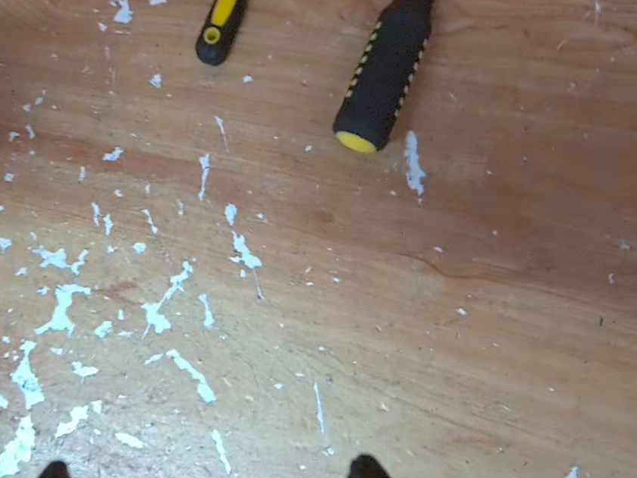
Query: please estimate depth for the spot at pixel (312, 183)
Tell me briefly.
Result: It's about 25.7 centimeters away.
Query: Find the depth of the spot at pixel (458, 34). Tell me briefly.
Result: 25.9 centimeters, roughly.
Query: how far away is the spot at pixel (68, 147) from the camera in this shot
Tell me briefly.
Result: 26.1 centimeters from the camera.
